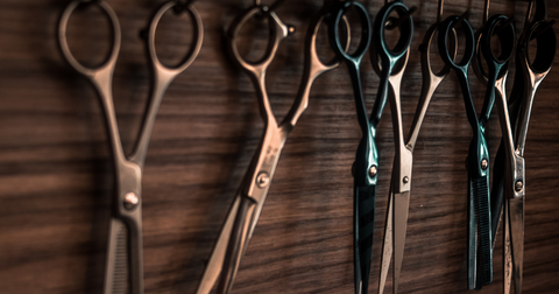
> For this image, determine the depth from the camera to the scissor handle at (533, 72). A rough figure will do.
Roughly 44 cm.
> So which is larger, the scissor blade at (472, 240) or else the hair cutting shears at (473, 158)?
Larger one: the hair cutting shears.
